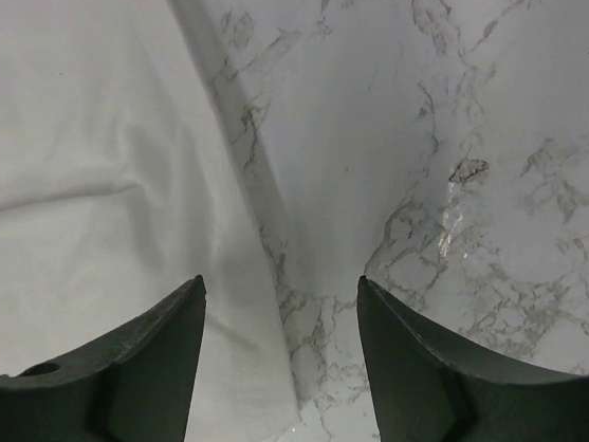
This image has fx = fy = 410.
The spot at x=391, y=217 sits 153 mm from the camera.
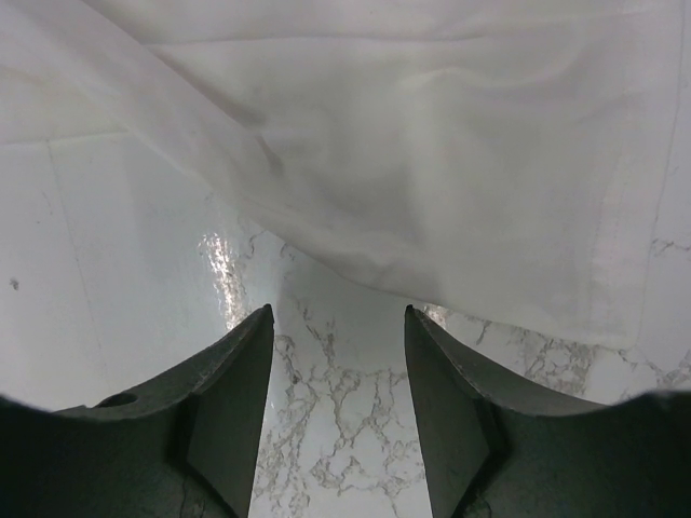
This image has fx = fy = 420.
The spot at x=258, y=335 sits 124 mm from the camera.
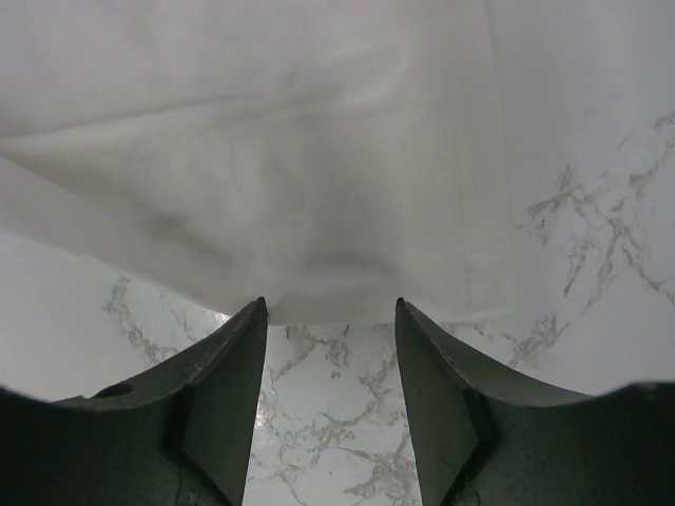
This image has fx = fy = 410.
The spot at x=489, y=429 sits 60 mm from the camera.
